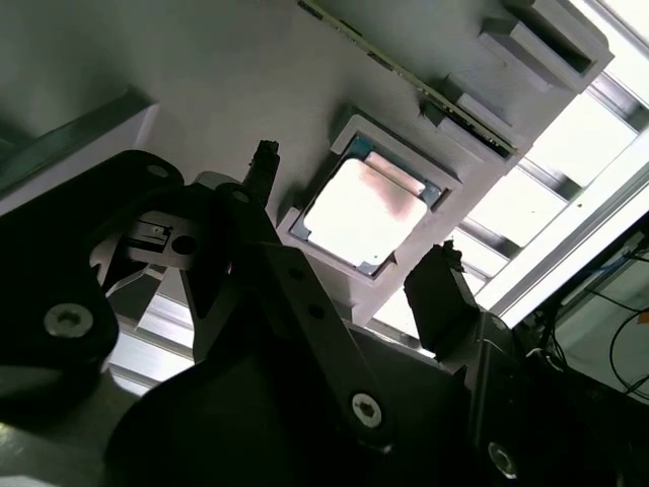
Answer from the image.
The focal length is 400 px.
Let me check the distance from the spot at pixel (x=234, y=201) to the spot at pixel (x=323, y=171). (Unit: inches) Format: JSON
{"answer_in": 3.0}

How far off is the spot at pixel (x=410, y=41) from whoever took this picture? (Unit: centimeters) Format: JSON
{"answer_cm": 15.1}

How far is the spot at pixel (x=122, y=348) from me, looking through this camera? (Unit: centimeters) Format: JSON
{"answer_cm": 24.7}

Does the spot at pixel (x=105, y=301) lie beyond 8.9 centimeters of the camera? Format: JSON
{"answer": false}

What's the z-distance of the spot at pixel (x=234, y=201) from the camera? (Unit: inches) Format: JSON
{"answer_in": 4.3}

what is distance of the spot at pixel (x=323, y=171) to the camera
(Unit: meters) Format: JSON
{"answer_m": 0.178}

